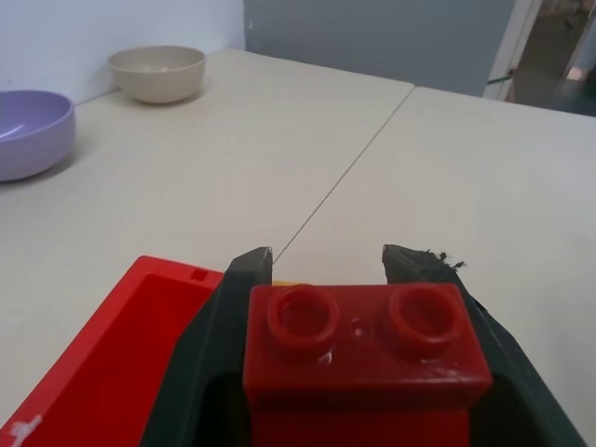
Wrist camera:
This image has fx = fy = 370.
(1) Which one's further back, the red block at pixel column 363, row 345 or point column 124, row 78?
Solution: point column 124, row 78
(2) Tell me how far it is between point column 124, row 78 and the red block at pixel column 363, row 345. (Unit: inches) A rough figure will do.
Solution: 21
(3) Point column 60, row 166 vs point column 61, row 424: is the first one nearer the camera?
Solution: no
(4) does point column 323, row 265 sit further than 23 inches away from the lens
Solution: no
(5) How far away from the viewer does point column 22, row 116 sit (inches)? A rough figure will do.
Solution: 16
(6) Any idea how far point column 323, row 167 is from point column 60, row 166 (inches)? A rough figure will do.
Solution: 11
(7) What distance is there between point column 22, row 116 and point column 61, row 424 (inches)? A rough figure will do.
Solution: 16
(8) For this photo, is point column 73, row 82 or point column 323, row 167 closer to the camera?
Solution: point column 323, row 167
